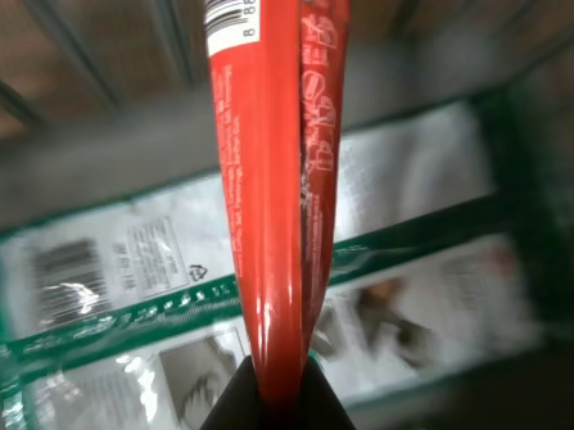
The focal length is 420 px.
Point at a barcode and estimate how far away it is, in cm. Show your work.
Location: (71, 286)
Opposite edges: (59, 246), (76, 319)
Apparent size = sqrt((76 - 59)^2 + (319 - 246)^2) = 75 px
True size: about 3.5 cm
Depth = focal length * true size / apparent size = 420 * 3.5 / 75 = 19.6 cm
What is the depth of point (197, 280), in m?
0.197
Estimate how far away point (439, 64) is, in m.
0.215
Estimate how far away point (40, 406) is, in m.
0.193
